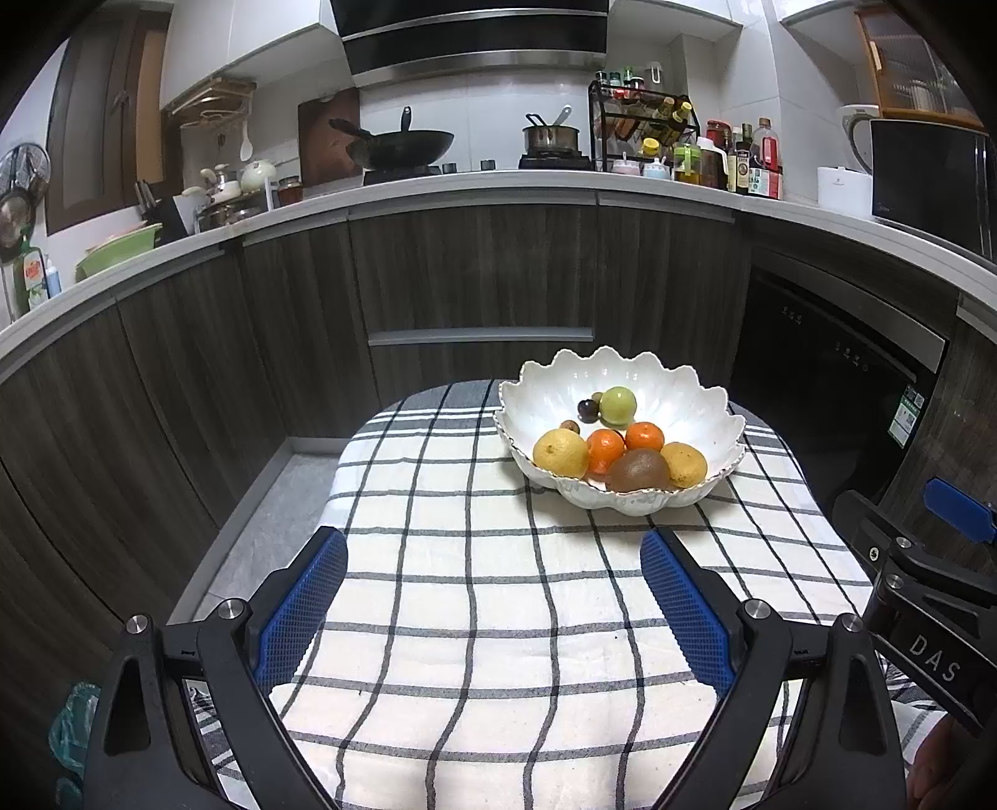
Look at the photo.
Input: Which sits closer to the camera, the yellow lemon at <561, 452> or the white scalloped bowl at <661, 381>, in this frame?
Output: the yellow lemon
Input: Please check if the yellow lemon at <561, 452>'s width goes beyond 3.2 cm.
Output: yep
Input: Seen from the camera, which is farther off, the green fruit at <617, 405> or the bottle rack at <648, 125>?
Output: the bottle rack
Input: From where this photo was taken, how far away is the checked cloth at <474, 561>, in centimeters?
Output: 32.4 cm
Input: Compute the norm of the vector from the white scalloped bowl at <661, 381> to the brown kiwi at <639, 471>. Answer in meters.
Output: 0.204 m
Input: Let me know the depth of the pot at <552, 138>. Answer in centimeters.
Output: 84.1 cm
